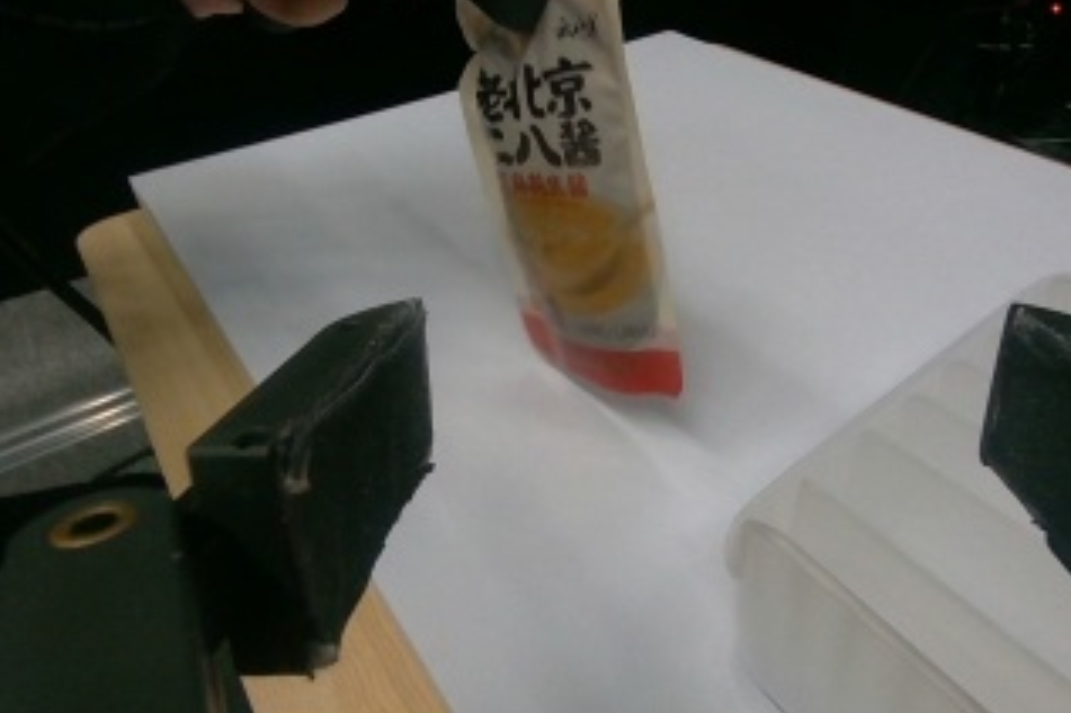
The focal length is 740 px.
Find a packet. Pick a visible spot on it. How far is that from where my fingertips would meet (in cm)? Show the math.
Where the fingertips would meet: pixel (692, 353), depth ~ 11.2 cm
Packet: pixel (549, 99), depth ~ 25.0 cm
Ahead = object depth - fingertip depth = 25.0 - 11.2 = 13.8 cm
Right of the fingertips ~ -3.8 cm
Down from the fingertips ~ -7.8 cm
Distance = sqrt(ahead**2 + right**2 + down**2) = sqrt(13.8**2 + (-3.8)**2 + (-7.8)**2) = 16.3 cm
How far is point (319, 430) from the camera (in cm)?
6.6
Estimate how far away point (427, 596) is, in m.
0.26
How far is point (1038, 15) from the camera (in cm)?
181.6
